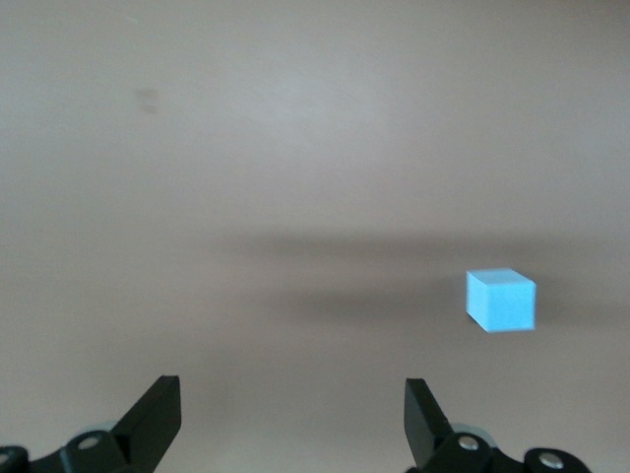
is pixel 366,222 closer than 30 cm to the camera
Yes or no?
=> no
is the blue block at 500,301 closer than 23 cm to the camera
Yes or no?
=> no
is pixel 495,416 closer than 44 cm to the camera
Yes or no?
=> no
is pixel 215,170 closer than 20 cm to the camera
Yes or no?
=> no
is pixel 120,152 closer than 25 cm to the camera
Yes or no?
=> no
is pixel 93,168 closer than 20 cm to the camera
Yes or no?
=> no
